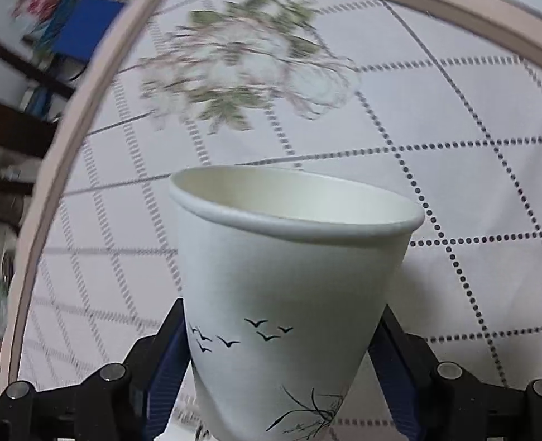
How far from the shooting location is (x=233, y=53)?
0.25 meters

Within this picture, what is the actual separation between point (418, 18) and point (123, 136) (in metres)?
0.27

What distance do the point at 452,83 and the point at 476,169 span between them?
0.194ft

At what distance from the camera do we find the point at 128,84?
0.960 feet

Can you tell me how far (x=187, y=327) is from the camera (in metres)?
0.10

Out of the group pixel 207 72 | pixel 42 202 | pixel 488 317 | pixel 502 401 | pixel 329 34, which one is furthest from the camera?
pixel 42 202

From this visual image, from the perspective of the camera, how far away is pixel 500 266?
0.17m

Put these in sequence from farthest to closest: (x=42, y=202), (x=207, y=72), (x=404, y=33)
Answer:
(x=42, y=202) → (x=207, y=72) → (x=404, y=33)

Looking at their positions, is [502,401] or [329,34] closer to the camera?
[502,401]

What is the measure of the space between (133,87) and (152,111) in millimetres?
44

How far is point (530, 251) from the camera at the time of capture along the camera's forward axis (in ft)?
0.54

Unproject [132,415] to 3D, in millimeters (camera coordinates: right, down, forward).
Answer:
(-32, 45, 66)

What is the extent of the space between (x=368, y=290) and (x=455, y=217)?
0.14 meters

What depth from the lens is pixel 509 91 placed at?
172 mm

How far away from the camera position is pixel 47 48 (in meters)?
1.23

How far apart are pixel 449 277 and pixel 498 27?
178 millimetres

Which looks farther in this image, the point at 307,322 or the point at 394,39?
the point at 394,39

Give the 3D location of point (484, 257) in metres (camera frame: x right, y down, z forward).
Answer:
(0.126, 0.023, 0.175)

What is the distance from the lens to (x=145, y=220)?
0.878 ft

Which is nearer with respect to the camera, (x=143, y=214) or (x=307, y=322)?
(x=307, y=322)

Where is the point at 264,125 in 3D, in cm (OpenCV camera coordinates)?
(-0.4, -6.6, 23.4)

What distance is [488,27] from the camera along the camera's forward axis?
0.581 feet

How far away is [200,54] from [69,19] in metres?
1.43
